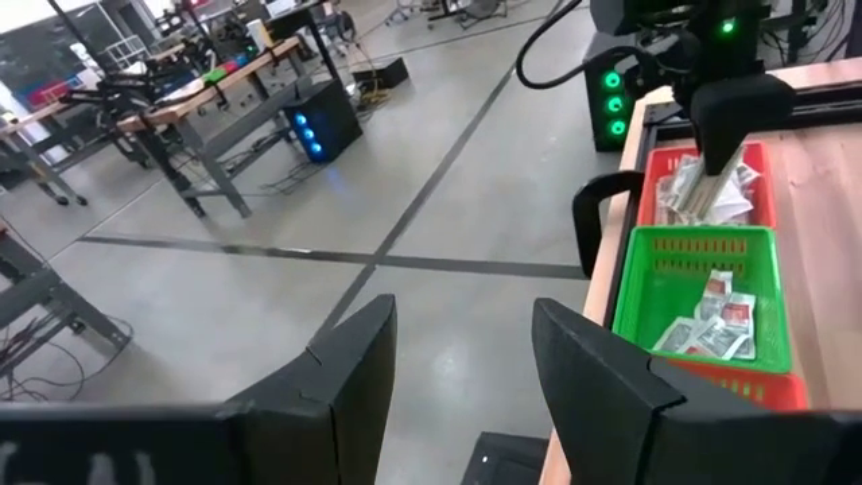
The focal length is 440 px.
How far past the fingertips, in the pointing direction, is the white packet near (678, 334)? 0.233 m.
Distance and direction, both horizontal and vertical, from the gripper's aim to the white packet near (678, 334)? 0.202 m right and 0.146 m down.
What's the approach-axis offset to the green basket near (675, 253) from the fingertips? 0.299 m or so.
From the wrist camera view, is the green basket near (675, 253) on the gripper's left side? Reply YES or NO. NO
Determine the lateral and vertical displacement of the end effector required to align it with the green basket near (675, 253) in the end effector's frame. It's 0.224 m right and 0.096 m down.
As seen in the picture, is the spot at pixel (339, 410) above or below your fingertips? In the picture, the spot at pixel (339, 410) is below the fingertips.
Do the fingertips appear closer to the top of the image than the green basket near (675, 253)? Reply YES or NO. NO.
